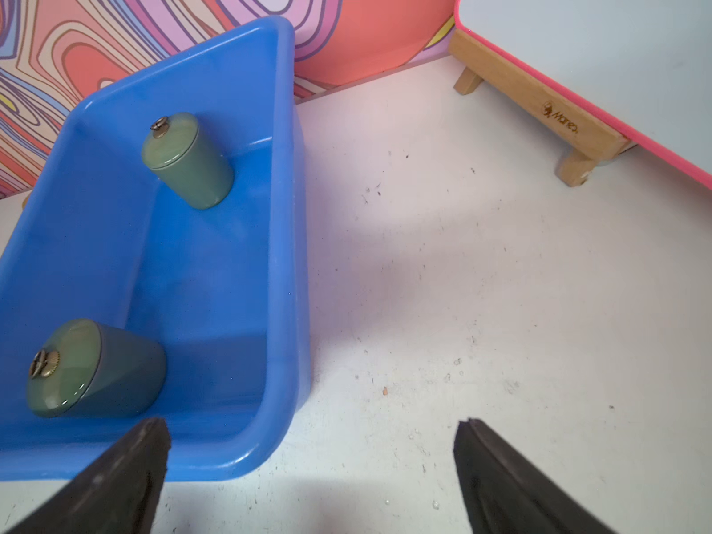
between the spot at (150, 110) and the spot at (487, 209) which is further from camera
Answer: The spot at (150, 110) is farther.
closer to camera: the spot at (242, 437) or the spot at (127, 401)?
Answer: The spot at (242, 437), I think.
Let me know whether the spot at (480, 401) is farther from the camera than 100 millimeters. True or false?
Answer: true
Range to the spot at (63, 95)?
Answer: 429 millimeters or so.
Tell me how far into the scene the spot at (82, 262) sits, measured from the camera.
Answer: Maybe 316 millimeters.
